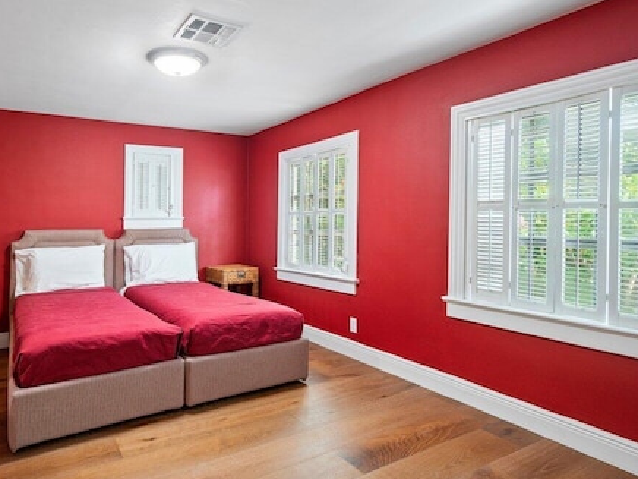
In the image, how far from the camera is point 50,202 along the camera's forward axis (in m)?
4.18

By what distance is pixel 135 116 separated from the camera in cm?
439

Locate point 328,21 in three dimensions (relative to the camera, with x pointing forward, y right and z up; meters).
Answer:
(2.49, 0.04, 1.26)

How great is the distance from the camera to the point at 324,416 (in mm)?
2817

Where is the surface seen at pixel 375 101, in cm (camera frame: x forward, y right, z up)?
(376, 46, 118)

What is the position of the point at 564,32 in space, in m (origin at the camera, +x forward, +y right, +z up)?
(2.60, 1.36, 1.16)

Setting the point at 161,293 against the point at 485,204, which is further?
the point at 161,293

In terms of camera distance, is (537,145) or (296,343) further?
(296,343)

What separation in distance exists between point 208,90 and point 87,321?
2142 mm

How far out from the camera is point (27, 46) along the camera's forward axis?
8.44 feet

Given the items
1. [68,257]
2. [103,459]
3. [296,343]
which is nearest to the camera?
[103,459]

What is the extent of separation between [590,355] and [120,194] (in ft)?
14.2

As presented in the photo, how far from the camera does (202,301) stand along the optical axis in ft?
11.6

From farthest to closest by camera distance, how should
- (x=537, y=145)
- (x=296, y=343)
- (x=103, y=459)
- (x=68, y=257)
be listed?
(x=68, y=257), (x=296, y=343), (x=537, y=145), (x=103, y=459)

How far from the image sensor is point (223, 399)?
9.83 ft

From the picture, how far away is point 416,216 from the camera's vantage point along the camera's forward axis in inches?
136

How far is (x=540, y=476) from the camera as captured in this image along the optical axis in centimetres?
231

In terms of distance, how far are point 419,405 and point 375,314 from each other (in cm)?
91

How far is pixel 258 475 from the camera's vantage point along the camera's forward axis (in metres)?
2.13

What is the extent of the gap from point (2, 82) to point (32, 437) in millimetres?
2741

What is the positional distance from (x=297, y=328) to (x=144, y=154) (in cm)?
285

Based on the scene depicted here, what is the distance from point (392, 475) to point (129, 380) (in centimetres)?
156

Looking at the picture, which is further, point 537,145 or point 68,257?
point 68,257
